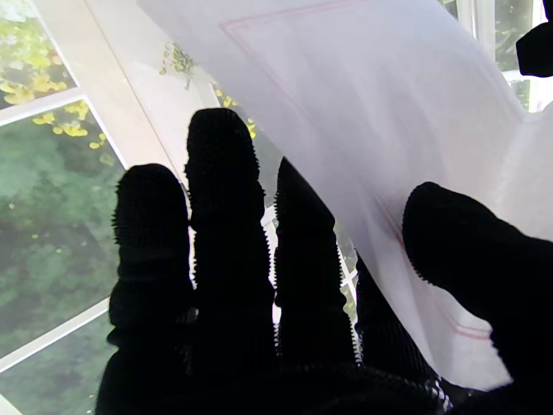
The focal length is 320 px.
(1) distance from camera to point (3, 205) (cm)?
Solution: ~31.1 cm
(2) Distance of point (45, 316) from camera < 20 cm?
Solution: No
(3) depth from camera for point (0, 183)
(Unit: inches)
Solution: ~12.1 in
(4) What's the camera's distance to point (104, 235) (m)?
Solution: ~0.358 m
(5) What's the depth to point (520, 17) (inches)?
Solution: ~31.1 in
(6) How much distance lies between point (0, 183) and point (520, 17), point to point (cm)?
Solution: ~111.7 cm
